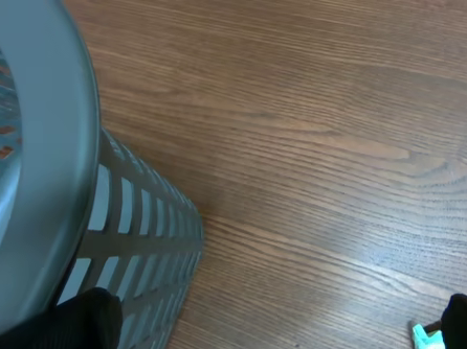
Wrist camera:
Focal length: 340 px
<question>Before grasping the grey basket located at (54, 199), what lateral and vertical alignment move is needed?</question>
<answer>Left: 5.4 centimeters, up: 3.4 centimeters.</answer>
